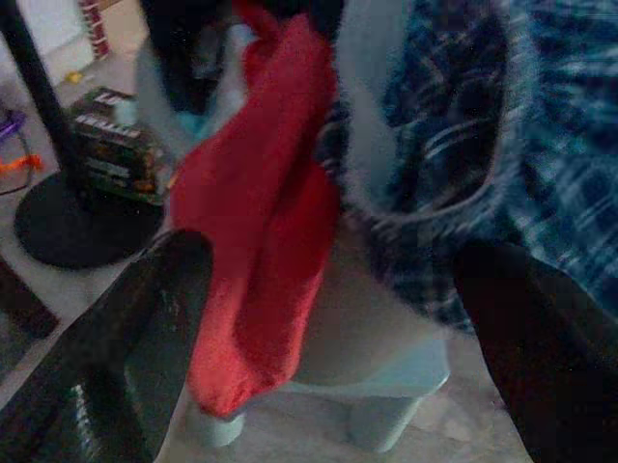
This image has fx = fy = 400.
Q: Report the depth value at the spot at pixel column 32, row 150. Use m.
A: I'd say 0.911 meters.
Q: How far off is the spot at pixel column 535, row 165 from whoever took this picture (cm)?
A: About 9.7 centimeters.
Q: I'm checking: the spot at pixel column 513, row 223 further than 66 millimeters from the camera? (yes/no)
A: Yes
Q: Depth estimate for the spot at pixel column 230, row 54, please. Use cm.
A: 19.0 centimeters or so.
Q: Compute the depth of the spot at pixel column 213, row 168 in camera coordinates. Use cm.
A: Roughly 15.7 centimeters from the viewpoint.
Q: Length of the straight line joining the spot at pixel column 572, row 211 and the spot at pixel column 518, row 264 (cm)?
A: 4.2 centimeters
